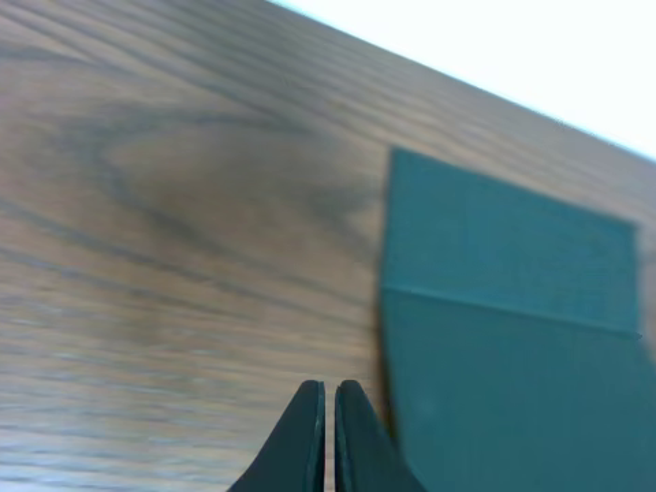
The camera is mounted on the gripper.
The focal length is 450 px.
**Question:** Report the point-to-point distance between the point at [59, 278] and the point at [524, 256]. Give it in cm. No need to be exact. Digits only.
**Answer:** 24

**Question:** Which one is closer to the lens, the point at [287, 29] or the point at [638, 278], in this image?
**Answer:** point at [287, 29]

**Question:** Please compare the point at [627, 317] and the point at [59, 278] and say which is nearer to the camera.
**Answer:** point at [59, 278]

**Question:** Report the depth difference of the point at [524, 256] with respect to the point at [107, 371]. Give it in cm. No need to be exact. Digits only.
**Answer:** 9

